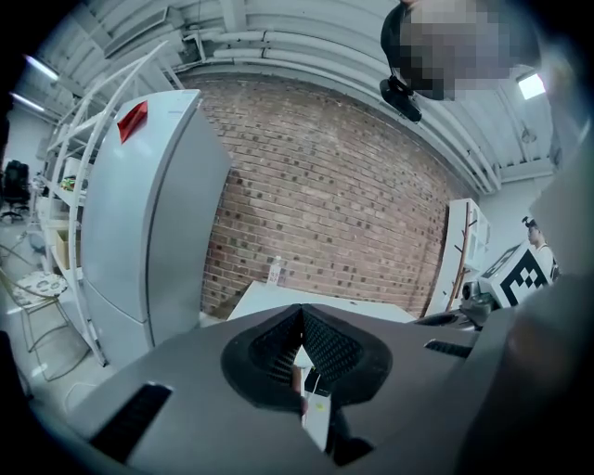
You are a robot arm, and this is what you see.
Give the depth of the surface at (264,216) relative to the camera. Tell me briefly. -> I'd say 90.8 cm.
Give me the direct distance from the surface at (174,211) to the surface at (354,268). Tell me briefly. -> Looks like 111.0 cm.
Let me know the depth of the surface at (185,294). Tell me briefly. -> The camera is 60.4 cm from the surface at (185,294).
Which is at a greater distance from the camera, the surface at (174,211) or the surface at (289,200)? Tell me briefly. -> The surface at (289,200) is further.
